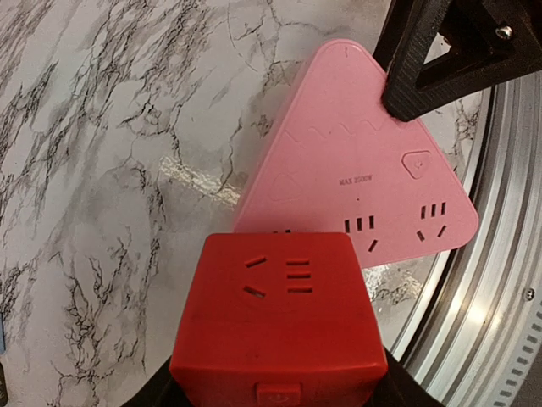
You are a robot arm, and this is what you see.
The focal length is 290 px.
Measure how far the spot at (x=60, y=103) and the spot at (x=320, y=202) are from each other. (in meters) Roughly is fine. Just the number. 0.25
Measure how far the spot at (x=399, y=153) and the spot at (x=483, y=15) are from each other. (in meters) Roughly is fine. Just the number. 0.07
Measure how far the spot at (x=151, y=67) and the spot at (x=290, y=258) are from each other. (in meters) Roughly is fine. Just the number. 0.20
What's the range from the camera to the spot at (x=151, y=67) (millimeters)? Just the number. 199
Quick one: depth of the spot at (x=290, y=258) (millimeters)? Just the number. 99
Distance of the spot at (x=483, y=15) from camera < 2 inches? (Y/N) N
